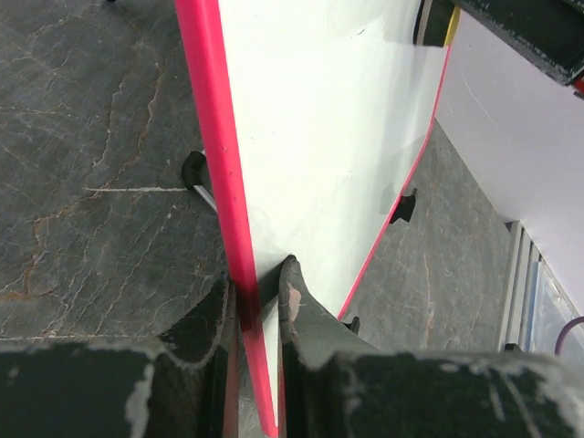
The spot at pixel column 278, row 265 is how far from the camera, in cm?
about 13.5 cm
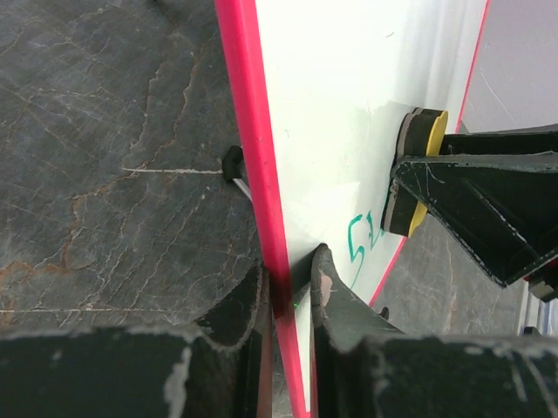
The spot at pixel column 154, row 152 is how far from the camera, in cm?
about 22.9 cm
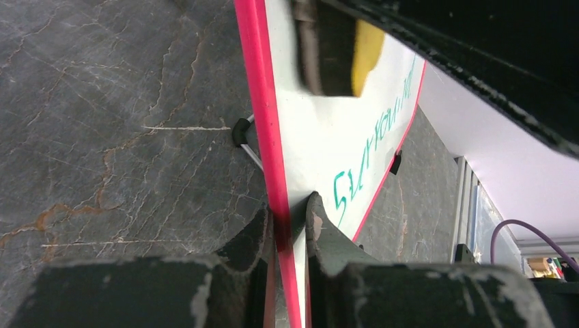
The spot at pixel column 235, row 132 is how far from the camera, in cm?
about 25.1 cm
